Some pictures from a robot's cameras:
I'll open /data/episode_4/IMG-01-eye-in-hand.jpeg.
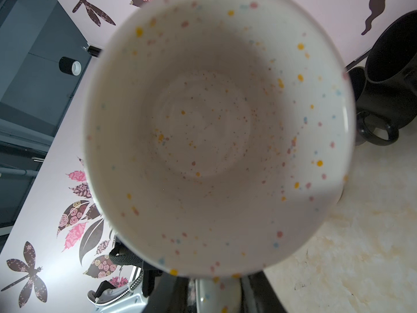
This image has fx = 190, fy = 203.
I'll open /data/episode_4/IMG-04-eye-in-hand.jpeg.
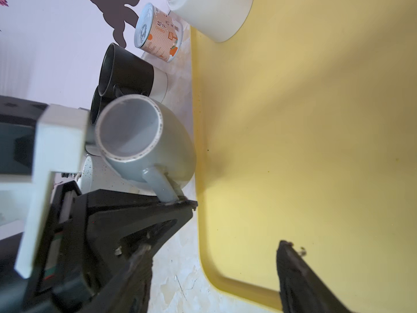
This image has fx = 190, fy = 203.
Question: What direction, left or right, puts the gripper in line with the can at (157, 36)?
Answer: left

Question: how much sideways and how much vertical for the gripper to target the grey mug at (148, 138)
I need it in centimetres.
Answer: left: 4.8 cm and up: 2.2 cm

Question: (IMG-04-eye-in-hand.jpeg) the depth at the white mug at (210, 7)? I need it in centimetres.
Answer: 21.9 cm

